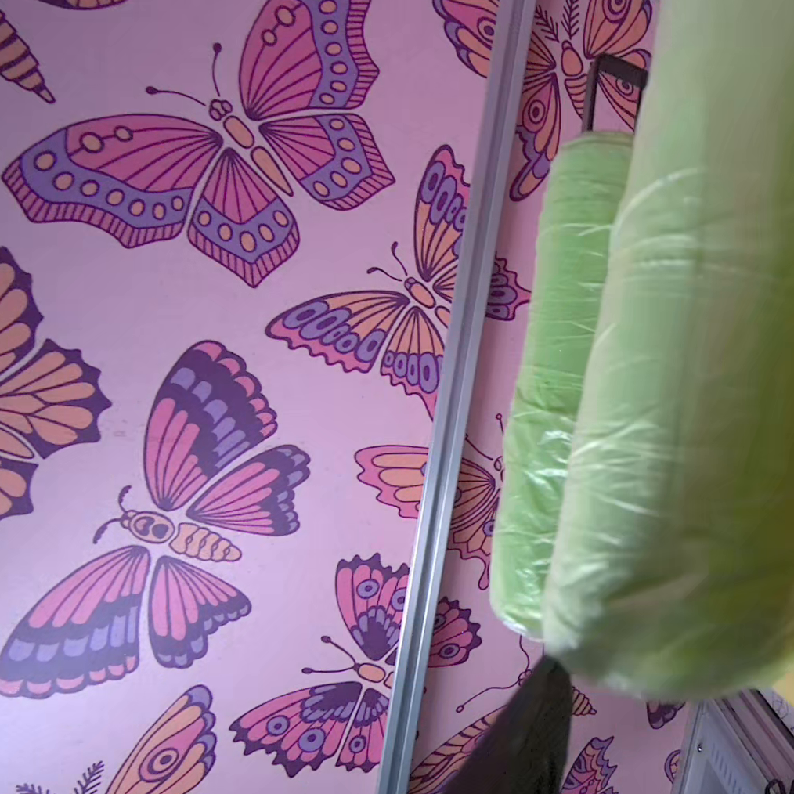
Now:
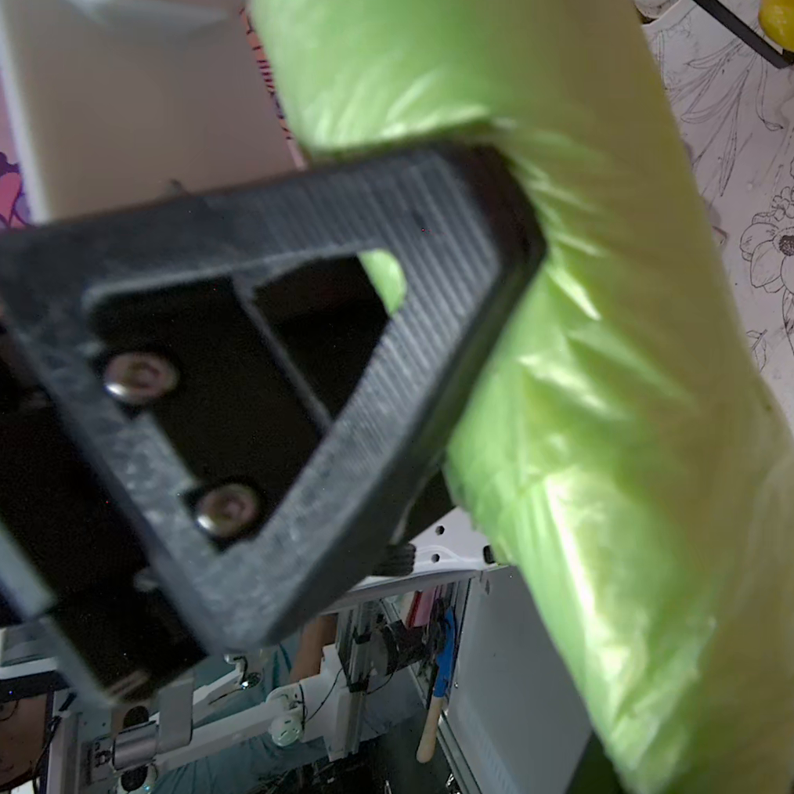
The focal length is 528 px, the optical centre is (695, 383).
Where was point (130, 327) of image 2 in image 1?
moved
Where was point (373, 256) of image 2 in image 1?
moved
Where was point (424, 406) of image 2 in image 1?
moved
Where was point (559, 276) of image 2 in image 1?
moved
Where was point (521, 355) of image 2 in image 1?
moved
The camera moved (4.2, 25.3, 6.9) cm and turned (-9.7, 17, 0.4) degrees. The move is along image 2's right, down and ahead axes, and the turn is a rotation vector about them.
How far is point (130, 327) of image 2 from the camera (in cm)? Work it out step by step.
In image 1: it moved, so can't triangulate
Estimated depth: about 7.6 cm
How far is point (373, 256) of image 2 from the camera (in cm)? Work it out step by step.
In image 1: it moved, so can't triangulate
Estimated depth: about 6.4 cm
